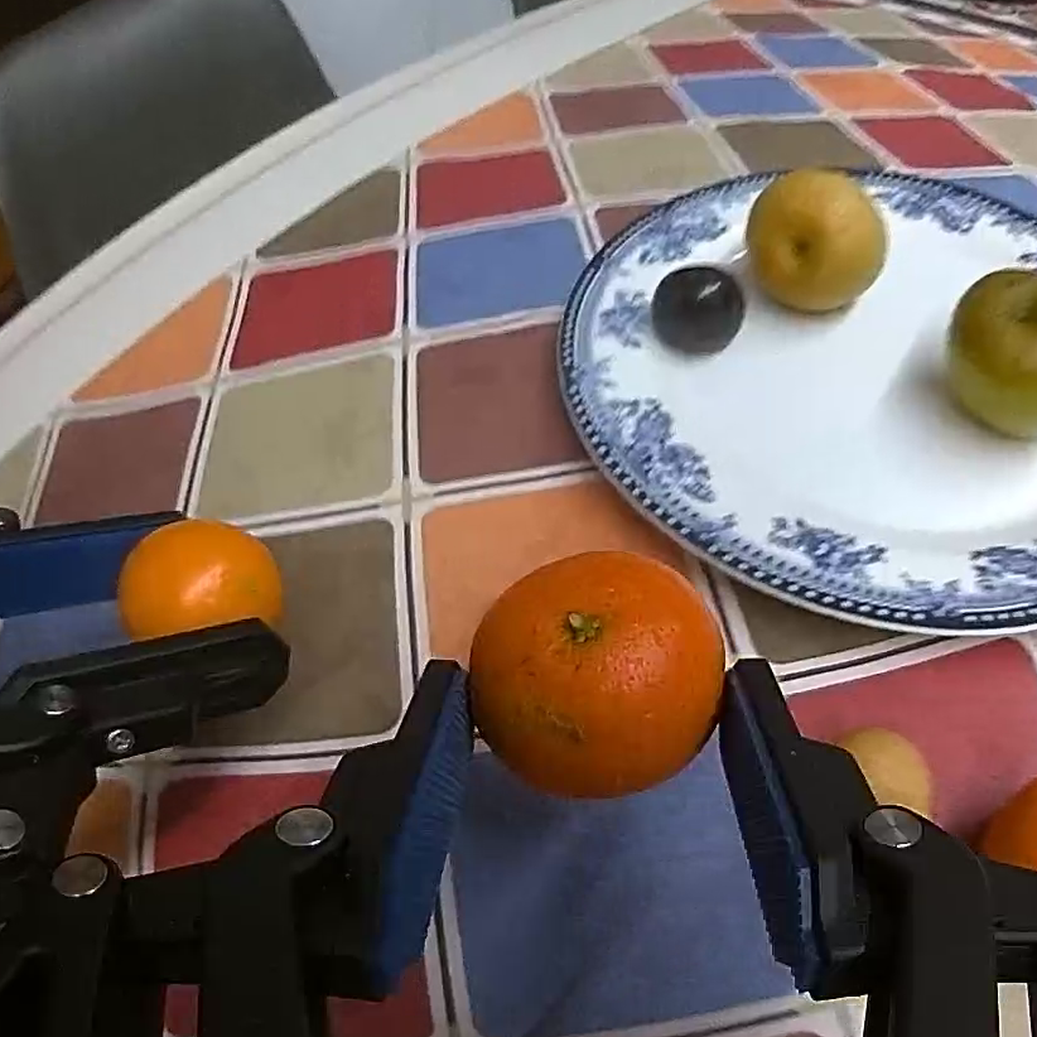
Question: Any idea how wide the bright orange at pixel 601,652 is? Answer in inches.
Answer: 1.5 inches.

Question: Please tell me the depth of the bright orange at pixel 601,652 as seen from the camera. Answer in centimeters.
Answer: 10.9 centimeters.

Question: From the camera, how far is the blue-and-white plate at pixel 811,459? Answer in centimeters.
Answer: 21.3 centimeters.

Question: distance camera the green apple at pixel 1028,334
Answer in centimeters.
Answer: 19.0 centimeters.

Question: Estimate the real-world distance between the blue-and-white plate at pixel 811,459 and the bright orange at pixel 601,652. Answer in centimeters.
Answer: 12.4 centimeters.

